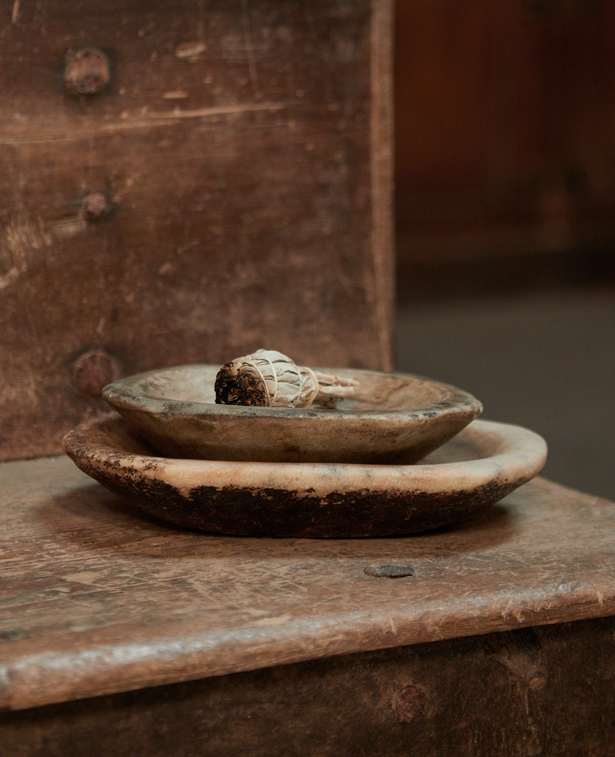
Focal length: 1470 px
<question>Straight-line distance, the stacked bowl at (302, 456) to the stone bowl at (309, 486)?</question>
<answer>4.1 cm</answer>
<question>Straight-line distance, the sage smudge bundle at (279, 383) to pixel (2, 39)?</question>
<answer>38.4 cm</answer>
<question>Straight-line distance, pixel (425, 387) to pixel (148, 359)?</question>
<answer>30.0 cm</answer>
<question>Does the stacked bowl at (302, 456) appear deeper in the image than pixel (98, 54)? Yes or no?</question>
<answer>no</answer>
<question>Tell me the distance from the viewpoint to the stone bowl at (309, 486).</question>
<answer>91.8 cm</answer>
